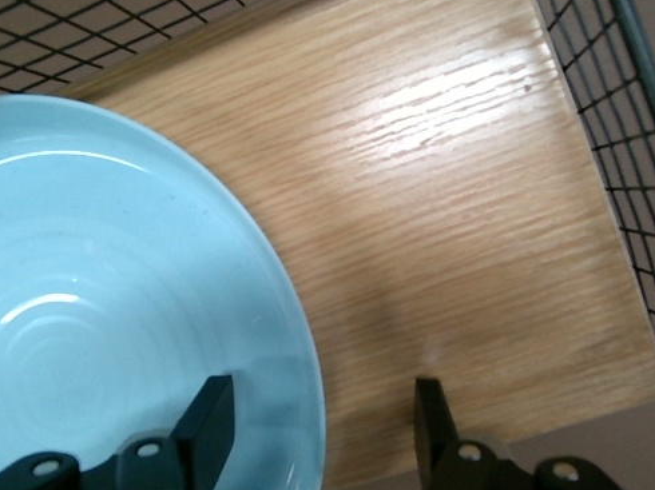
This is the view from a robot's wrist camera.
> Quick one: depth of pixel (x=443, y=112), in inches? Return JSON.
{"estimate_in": 5.9}
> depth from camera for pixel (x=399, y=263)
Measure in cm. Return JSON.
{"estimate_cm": 15.7}
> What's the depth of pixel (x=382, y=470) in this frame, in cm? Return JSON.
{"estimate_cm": 16.5}
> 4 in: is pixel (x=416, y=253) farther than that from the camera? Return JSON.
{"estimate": true}
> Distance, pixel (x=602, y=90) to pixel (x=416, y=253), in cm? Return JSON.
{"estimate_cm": 19.9}
